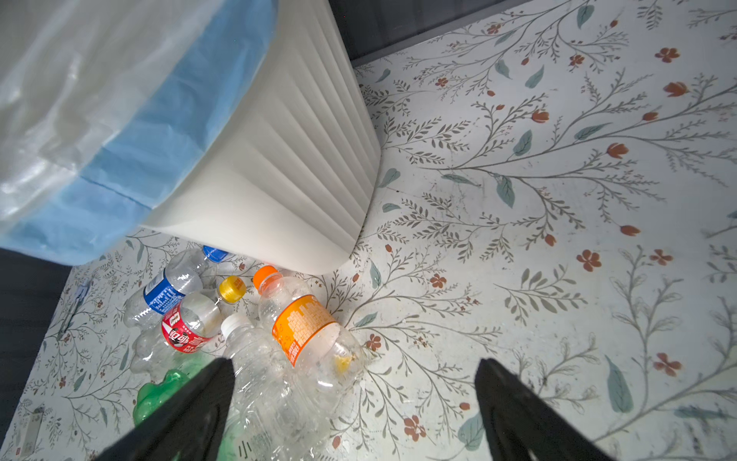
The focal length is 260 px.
Please estimate how far the surface at (441, 300) lies from the surface at (574, 228). Answer in metres.
Answer:
0.135
Please estimate how far the surface at (490, 254) lies from the surface at (336, 245). Answer in metres.
Answer:
0.153
Please estimate how far the surface at (160, 255) lies from the surface at (369, 108). Answer in metres.
Answer:
0.430
What depth would a depth sensor at the camera report for the surface at (574, 228) (metres)?
Answer:
0.235
Where along the depth axis is the surface at (336, 245), counting from the camera (metres)?
Answer:
0.259
